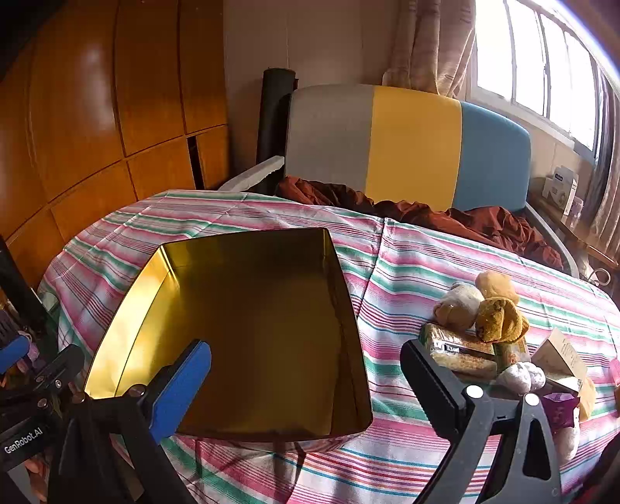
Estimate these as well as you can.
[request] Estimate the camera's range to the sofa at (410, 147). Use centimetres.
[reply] It's about 78.2 centimetres away.
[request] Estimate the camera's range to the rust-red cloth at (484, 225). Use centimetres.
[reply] It's about 49.9 centimetres away.
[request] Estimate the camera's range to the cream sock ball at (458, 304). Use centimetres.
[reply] It's about 23.3 centimetres away.
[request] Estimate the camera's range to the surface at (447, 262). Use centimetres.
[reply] It's about 36.0 centimetres away.
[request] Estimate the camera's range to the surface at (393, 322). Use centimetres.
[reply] It's about 27.7 centimetres away.
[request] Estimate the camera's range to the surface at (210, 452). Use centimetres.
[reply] It's about 15.5 centimetres away.
